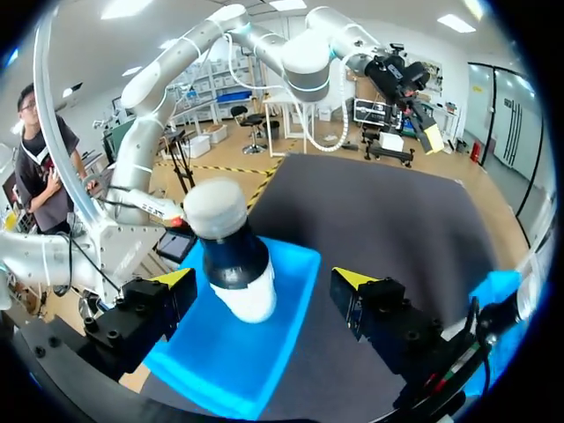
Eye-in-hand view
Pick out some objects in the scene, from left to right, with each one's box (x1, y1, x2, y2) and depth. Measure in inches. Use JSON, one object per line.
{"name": "white storage shelf", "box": [167, 54, 260, 121], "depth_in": 143.3}
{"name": "white table", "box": [171, 100, 222, 136], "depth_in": 117.1}
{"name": "white box", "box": [182, 135, 211, 159], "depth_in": 100.4}
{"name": "white and black bottle", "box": [183, 178, 277, 323], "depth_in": 5.2}
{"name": "white box", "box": [206, 125, 227, 145], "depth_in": 113.9}
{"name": "blue plastic bin", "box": [217, 91, 252, 103], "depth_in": 144.7}
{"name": "white box", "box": [219, 108, 231, 119], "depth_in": 163.4}
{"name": "black office chair", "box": [231, 106, 268, 154], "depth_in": 91.1}
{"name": "white table", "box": [263, 92, 315, 157], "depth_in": 76.0}
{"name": "white box", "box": [318, 108, 331, 122], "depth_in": 136.5}
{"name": "white box", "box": [380, 132, 404, 152], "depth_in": 75.5}

